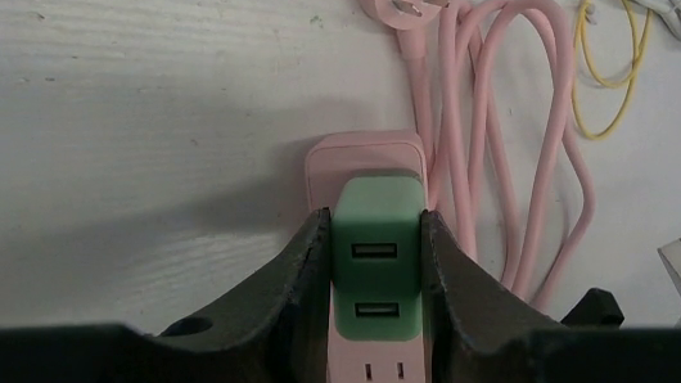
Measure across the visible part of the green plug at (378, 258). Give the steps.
Physical size ≈ 4.9 cm
Edge pixels: (378, 176), (378, 339)
Apparent size = 339 − 176 = 163 px
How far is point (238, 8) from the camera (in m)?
0.18
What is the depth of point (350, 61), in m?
0.21
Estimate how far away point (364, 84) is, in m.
0.21
